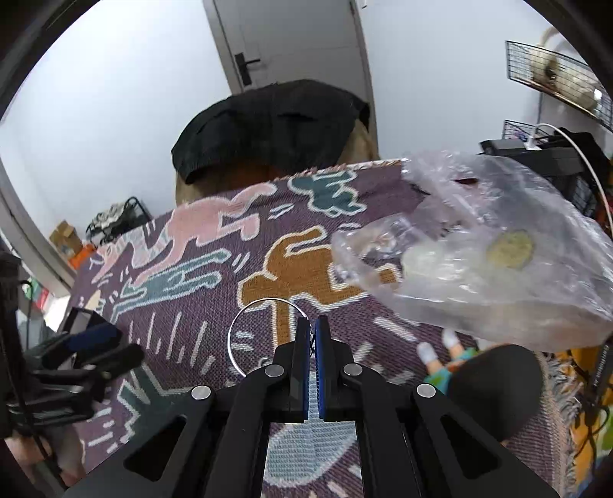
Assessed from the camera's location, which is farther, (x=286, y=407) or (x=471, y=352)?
(x=471, y=352)

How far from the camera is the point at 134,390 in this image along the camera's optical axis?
189 mm

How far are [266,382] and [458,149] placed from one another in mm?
970

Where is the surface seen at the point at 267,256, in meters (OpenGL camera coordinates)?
(-0.052, 0.009, -0.283)

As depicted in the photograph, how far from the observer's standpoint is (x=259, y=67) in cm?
103.6

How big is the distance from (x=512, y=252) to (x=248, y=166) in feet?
1.891

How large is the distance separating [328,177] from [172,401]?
364 millimetres

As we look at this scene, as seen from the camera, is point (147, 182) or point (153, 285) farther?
point (147, 182)

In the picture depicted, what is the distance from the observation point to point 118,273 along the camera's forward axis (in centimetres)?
34.7

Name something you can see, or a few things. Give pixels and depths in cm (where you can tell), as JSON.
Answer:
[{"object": "open box", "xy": [79, 317]}, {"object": "patterned blanket", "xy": [184, 268], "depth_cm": 30.5}, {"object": "thin silver hoop", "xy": [245, 333]}]

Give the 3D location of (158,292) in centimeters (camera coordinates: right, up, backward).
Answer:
(-21.5, -4.1, -28.5)

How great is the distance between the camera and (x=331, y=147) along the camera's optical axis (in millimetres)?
454

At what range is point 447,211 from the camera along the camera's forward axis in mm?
189

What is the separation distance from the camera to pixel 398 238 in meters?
0.218

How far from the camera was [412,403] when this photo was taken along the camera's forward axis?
0.207ft

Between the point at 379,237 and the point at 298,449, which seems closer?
the point at 298,449

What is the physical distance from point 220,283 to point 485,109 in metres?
0.841

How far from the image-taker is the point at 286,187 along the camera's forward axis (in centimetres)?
35.1
